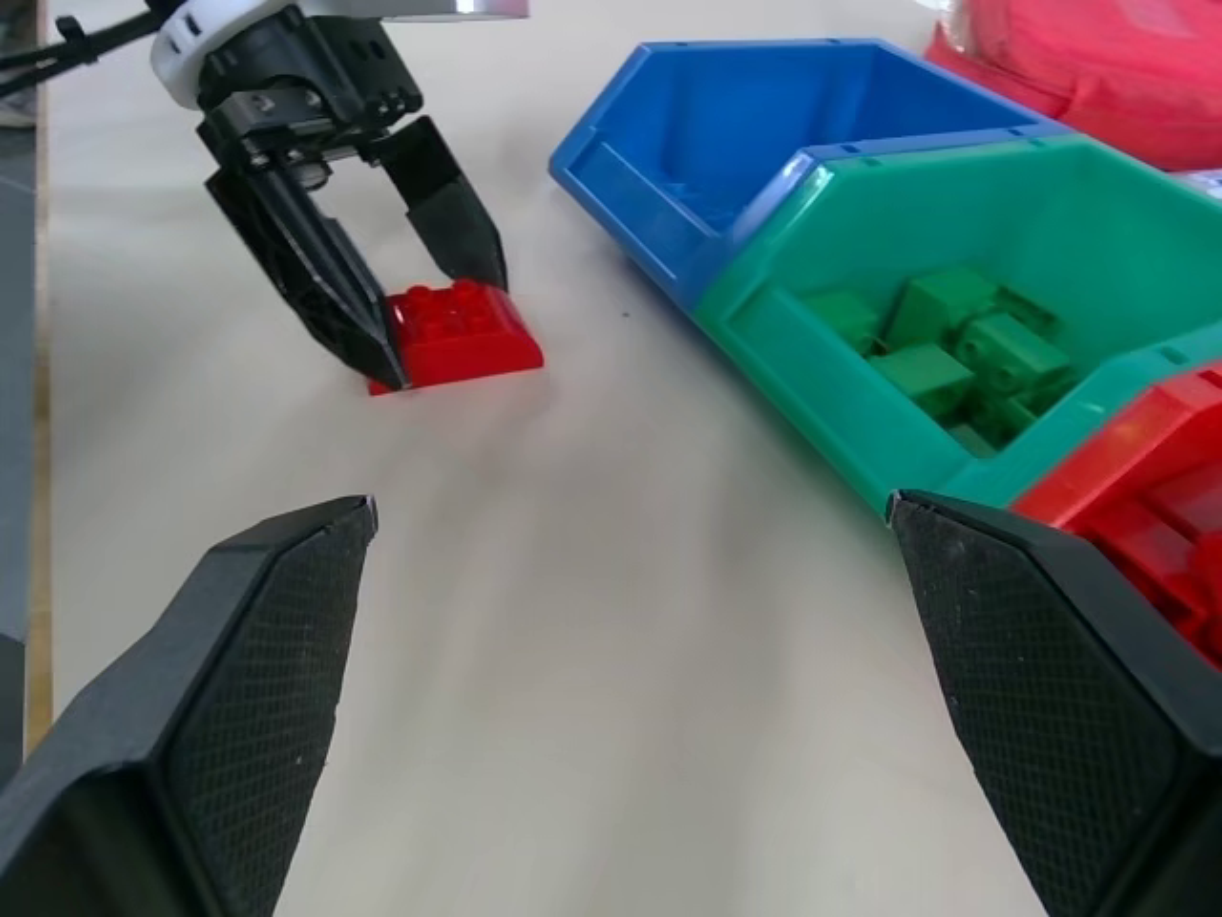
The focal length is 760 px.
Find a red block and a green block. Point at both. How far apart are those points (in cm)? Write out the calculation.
Red block: pixel (461, 333), depth ~ 25.2 cm
Green block: pixel (923, 371), depth ~ 23.9 cm
Gap in the image plane ~ 14.9 cm
Depth gap = 25.2 - 23.9 = 1.3 cm
Total distance = sqrt(gap in the image plane**2 + depth gap**2) = sqrt(14.9**2 + 1.3**2) = 15.0 cm
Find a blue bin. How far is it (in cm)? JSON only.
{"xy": [701, 134], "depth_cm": 33.8}
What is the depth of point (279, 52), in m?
0.21
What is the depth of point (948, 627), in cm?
8.8
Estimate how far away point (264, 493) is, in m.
0.21
